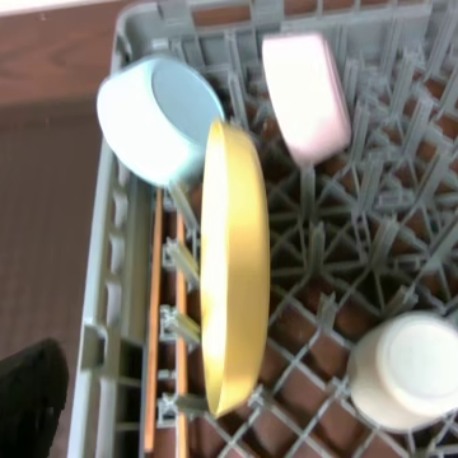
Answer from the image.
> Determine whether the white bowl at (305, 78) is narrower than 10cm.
Yes
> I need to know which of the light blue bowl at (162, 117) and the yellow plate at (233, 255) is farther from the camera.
light blue bowl
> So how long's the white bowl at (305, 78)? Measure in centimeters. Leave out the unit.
10.5
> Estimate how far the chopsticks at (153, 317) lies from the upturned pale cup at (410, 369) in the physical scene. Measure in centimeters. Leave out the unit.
21.6
